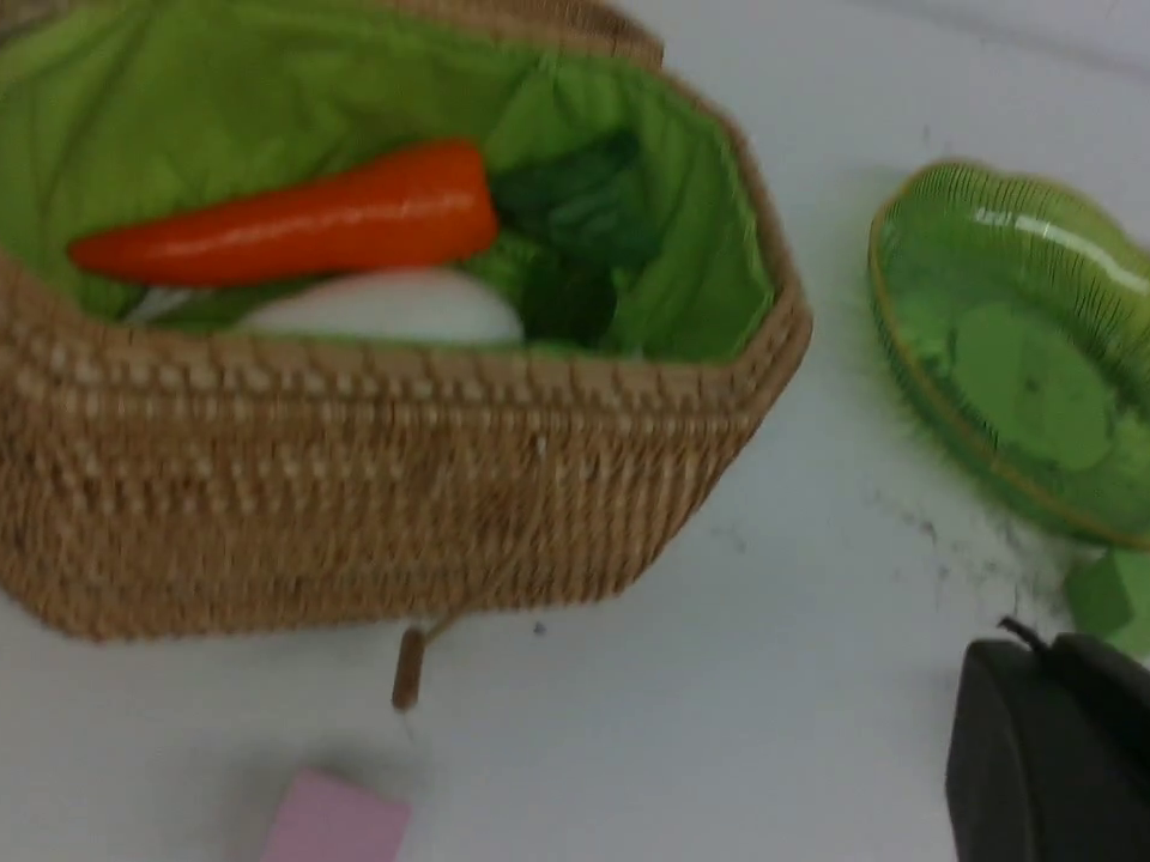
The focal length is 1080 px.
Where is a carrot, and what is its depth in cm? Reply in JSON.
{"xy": [399, 213], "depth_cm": 39.6}
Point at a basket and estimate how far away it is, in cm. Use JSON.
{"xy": [198, 483], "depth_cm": 29.0}
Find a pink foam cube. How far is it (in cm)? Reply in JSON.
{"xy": [342, 824], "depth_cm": 30.6}
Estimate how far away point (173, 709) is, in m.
0.342
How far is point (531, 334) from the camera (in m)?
0.447
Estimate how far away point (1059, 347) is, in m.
0.626
